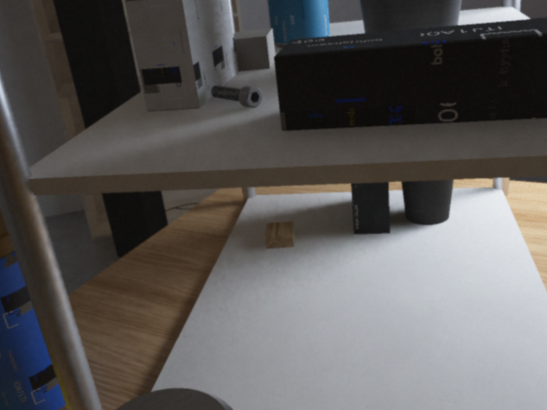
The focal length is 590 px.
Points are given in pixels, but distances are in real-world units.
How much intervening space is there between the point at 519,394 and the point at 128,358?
0.296 m

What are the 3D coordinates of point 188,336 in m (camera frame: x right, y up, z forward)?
(-0.070, -0.109, 0.487)

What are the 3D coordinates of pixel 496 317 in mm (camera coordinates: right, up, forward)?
(175, -88, 467)

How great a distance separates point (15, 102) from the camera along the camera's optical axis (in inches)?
102.23

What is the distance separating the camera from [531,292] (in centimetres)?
49.2

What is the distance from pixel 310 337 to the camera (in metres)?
0.469

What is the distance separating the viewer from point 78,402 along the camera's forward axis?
1.065 feet

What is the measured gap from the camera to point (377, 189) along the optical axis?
0.595 metres

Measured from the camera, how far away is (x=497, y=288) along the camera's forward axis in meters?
0.502

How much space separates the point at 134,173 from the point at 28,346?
0.200 m

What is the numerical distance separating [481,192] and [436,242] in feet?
0.433

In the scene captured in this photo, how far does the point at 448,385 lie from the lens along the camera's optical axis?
404mm

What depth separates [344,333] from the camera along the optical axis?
46.8 cm

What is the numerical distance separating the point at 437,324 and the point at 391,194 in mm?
259
